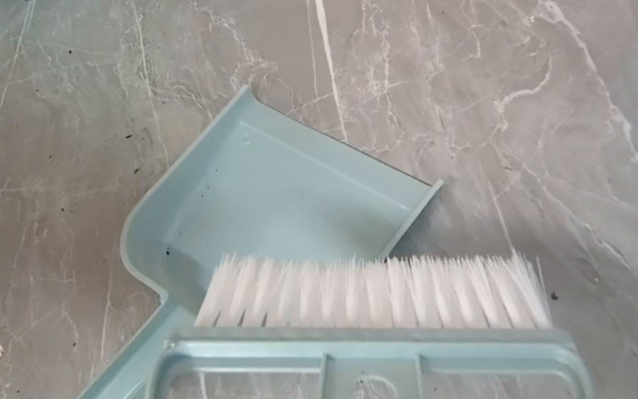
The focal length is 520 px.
Prompt: How far into the scene is the brush at 372,350, counting from the camera?
A. 3 cm
B. 12 cm
C. 22 cm
D. 6 cm
Response: B

Prompt: How far into the scene is the spot at 537,78, counting from the camera?
A. 39 cm
B. 26 cm
Response: B

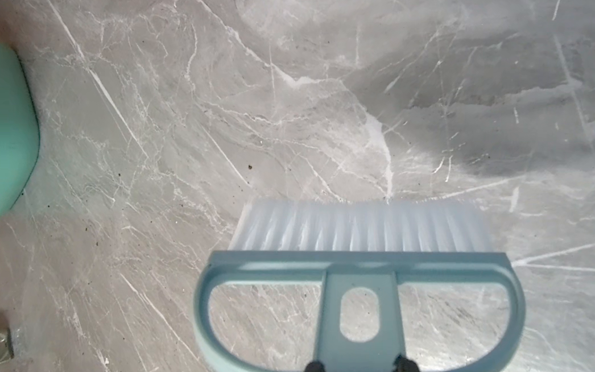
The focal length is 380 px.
Prompt: How far into the scene is the spot at 475,9, counting from the camera?
A. 17 cm
B. 35 cm
C. 25 cm
Response: A

Prompt: How far into the scene is the blue brush at 360,239, counting from the camera?
A. 13 cm
B. 8 cm
C. 24 cm
Response: A

